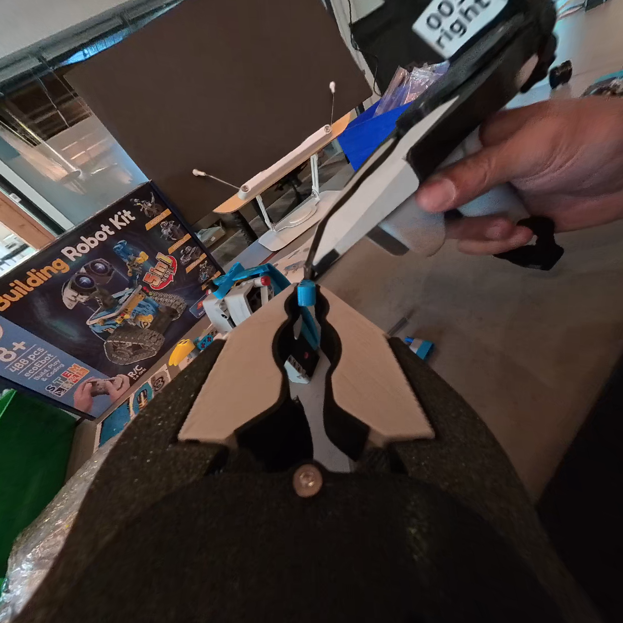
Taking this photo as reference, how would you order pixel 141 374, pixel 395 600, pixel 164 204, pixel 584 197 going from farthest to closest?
pixel 141 374
pixel 164 204
pixel 584 197
pixel 395 600

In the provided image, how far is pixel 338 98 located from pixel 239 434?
612mm

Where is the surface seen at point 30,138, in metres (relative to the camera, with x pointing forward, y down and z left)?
(2.851, -1.885, 3.067)

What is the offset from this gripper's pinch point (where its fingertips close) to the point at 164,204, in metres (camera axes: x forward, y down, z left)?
(0.267, -0.157, 0.235)

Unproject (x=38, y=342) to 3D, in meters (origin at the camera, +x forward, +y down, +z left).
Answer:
(0.354, 0.042, 0.370)

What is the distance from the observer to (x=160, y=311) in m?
0.450

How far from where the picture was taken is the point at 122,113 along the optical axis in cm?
42.8

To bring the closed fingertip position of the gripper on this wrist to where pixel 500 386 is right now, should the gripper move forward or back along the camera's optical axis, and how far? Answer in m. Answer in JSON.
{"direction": "forward", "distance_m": 0.019}

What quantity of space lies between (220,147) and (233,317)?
0.395m

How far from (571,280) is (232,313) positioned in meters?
0.264

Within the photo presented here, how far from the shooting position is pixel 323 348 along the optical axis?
113 mm

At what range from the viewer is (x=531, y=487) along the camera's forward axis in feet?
0.437

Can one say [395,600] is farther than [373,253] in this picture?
No

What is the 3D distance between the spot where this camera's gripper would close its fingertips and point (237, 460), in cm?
10.7

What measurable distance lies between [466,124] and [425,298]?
0.167 meters

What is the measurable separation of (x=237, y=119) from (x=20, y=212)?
226.5 centimetres

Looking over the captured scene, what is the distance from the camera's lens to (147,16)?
9.518 ft

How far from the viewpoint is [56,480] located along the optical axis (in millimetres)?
334

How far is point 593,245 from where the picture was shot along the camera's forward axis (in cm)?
21.0

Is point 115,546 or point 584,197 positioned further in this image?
point 584,197

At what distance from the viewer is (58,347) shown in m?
0.369

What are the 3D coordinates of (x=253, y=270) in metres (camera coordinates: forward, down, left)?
(0.214, -0.034, 0.047)

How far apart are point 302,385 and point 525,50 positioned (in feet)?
0.845

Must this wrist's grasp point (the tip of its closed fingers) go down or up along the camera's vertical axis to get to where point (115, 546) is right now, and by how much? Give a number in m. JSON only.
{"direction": "down", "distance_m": 0.053}

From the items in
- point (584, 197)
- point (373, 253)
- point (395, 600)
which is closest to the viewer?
point (395, 600)

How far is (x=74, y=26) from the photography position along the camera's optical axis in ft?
8.195

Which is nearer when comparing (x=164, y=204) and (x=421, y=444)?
(x=421, y=444)
